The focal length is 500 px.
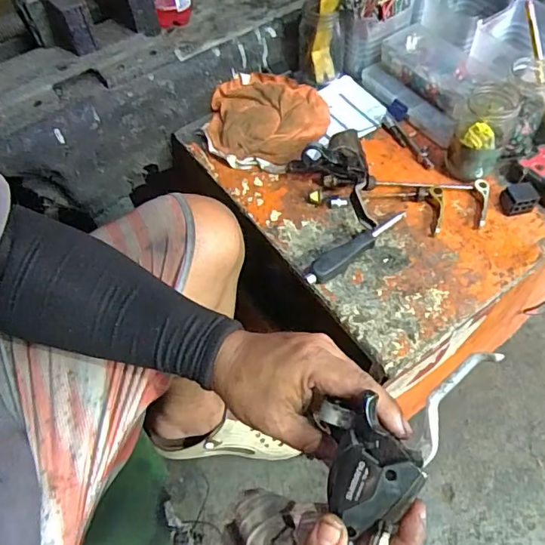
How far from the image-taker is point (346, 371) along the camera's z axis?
1.172 ft

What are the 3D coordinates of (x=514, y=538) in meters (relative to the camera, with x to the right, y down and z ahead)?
(0.398, 0.438, 0.829)

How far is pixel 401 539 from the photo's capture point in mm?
328

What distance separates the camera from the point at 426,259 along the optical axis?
1.855ft

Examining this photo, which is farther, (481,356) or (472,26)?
(472,26)

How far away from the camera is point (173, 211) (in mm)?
509

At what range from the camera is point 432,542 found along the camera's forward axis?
2.729 ft

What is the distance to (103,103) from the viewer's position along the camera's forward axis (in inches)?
25.01

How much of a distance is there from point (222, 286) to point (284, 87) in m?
0.317

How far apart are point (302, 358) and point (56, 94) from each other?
1.523 ft

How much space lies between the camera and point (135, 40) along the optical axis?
63.8 centimetres

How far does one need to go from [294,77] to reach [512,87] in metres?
0.290

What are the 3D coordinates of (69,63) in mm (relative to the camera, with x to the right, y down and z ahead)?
(-246, -254, 612)

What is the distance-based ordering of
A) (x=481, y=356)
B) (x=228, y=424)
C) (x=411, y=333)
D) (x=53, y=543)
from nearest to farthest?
1. (x=481, y=356)
2. (x=53, y=543)
3. (x=411, y=333)
4. (x=228, y=424)

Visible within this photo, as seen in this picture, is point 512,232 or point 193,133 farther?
point 193,133

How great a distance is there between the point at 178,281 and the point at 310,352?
7.24 inches

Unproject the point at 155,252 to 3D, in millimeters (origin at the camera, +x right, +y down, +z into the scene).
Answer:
(-115, -20, 495)

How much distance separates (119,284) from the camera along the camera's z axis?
1.432 ft

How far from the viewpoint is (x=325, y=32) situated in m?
0.678

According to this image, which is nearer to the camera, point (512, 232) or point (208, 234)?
point (208, 234)

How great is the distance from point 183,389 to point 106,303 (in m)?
0.408

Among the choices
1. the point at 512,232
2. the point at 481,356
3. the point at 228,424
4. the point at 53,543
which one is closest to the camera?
the point at 481,356

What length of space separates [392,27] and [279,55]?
15.8 centimetres
